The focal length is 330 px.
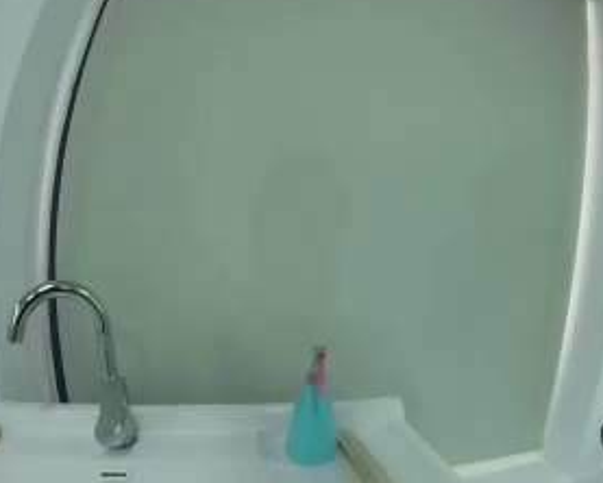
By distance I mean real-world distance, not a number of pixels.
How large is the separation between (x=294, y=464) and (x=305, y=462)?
1.8cm

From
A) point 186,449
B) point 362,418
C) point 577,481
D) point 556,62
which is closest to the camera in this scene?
point 186,449

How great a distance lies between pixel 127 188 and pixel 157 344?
1.143 feet

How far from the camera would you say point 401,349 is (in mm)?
804

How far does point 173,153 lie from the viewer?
77.2cm

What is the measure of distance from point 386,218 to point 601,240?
775 mm

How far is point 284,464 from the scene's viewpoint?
43.8 centimetres

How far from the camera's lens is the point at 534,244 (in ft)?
2.881

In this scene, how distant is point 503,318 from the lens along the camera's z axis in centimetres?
84.8

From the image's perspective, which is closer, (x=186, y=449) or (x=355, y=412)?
(x=186, y=449)

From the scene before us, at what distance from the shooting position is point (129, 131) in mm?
764

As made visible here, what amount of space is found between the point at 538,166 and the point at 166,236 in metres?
1.057

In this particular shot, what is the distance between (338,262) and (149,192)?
452 mm

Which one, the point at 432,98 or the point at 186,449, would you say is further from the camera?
the point at 432,98

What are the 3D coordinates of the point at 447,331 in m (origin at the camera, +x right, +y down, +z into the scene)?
(0.398, 0.238, 0.822)

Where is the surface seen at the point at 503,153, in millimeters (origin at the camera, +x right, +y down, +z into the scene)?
(569, -297, 879)

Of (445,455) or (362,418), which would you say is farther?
(445,455)

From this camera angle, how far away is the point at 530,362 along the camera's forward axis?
0.854 metres

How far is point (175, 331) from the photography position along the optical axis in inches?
29.48

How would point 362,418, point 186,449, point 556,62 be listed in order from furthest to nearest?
point 556,62
point 362,418
point 186,449

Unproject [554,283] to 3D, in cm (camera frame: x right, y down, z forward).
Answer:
(82.5, 9.4, 88.3)

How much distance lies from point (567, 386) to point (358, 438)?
90.6cm

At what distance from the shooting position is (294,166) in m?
0.802
